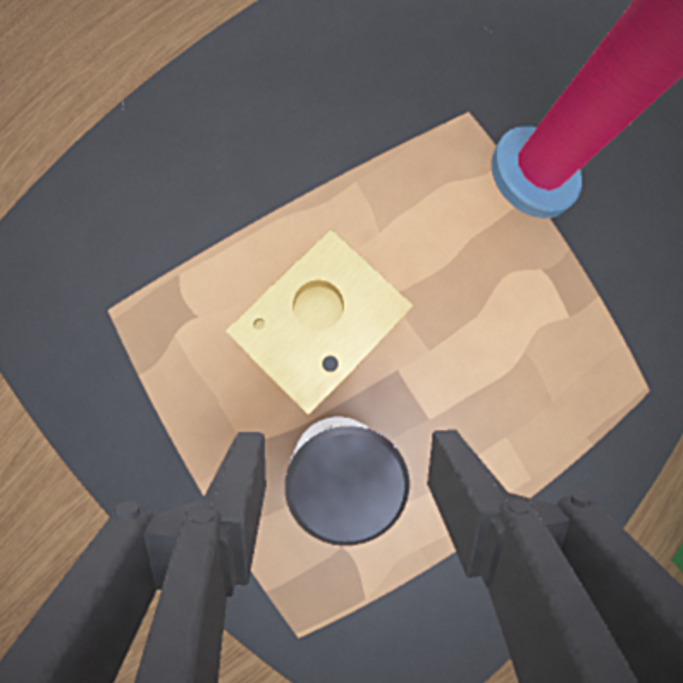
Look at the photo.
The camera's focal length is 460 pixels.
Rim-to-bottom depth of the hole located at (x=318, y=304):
20 mm
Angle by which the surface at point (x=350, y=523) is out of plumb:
90 degrees
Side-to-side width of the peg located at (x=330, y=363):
12 mm
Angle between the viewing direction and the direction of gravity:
8 degrees
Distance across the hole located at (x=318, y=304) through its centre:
36 mm
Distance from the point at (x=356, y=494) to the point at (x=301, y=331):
125 mm
